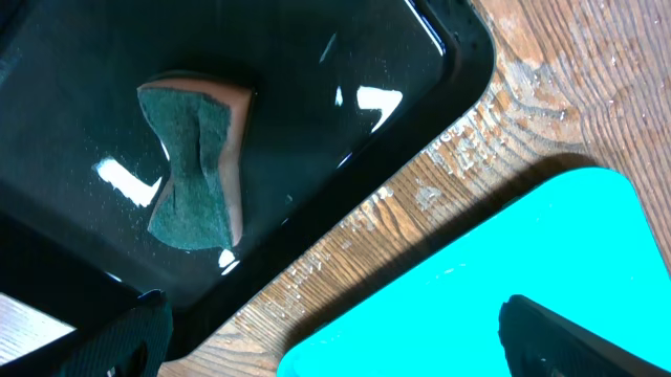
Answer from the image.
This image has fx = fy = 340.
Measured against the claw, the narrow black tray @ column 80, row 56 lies left.
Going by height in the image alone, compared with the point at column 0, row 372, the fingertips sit higher.
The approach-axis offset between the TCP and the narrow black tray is 115 millimeters.
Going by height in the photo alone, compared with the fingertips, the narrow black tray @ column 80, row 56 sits higher.
